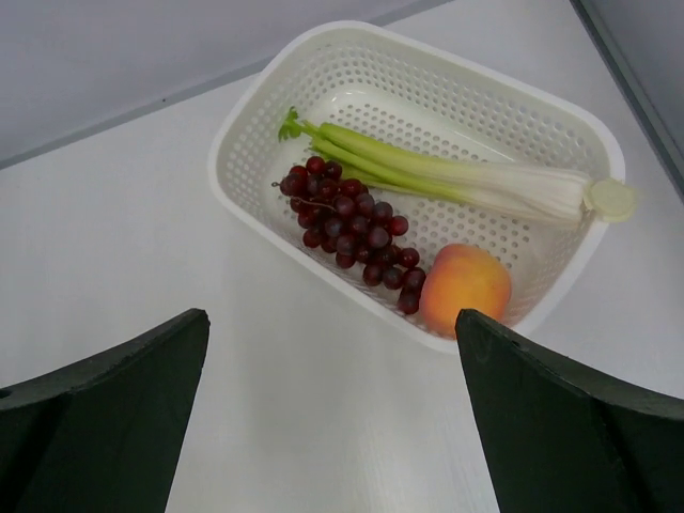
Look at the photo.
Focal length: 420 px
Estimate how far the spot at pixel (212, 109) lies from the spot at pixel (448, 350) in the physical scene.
44.3 cm.

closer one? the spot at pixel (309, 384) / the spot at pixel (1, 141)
The spot at pixel (309, 384).

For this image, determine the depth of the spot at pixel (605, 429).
6.8 cm.

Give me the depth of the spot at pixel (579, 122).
34.5 cm.

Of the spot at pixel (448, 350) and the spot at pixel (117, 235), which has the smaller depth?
The spot at pixel (448, 350).

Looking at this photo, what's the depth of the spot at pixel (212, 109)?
55.8 cm.

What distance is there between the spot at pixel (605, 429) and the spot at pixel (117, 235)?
57.4 cm.

